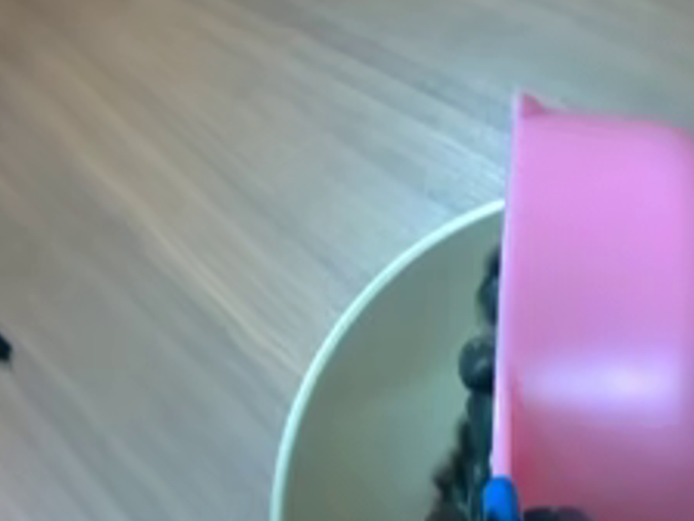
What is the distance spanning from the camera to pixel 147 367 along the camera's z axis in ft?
1.582

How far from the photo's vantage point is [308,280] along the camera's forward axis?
460 millimetres

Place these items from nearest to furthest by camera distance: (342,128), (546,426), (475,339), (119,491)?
(546,426), (475,339), (119,491), (342,128)

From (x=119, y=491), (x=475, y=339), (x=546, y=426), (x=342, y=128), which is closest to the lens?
(x=546, y=426)

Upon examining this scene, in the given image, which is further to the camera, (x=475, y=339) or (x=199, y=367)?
(x=199, y=367)

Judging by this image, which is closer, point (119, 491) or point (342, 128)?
point (119, 491)

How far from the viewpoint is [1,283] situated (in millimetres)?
556

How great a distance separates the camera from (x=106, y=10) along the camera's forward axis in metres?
0.631

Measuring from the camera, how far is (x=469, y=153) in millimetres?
450

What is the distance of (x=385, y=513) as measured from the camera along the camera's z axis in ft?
1.060

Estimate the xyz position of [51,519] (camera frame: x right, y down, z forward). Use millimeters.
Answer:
(-124, 111, 469)

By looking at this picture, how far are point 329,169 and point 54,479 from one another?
0.184m

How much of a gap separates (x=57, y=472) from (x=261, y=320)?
113mm

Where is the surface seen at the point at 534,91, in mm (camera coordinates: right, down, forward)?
(86, -77, 448)

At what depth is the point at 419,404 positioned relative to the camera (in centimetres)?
33.3

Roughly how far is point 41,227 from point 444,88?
0.758ft

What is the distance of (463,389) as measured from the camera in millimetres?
341

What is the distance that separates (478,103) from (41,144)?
26.7cm

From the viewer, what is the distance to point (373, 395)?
32.1cm

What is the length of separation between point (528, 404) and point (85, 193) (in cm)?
47.3

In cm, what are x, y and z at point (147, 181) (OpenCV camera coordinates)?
(-10.0, -4.2, 54.1)

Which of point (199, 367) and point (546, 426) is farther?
point (199, 367)

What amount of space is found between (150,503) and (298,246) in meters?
0.125
